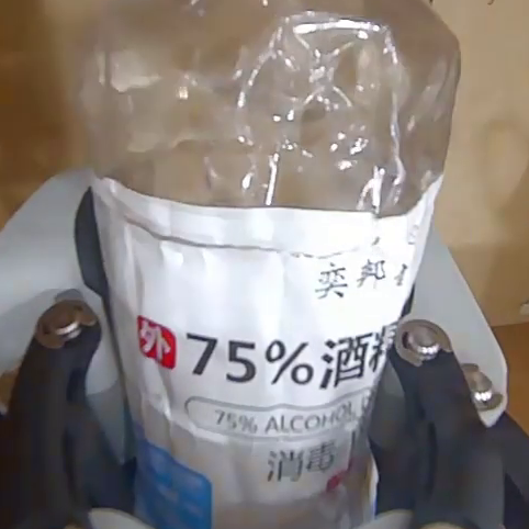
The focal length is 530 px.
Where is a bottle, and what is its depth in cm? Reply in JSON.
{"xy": [269, 87], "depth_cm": 7.1}
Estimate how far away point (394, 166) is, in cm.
7.8
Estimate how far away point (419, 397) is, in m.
0.085
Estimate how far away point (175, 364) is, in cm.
8.5
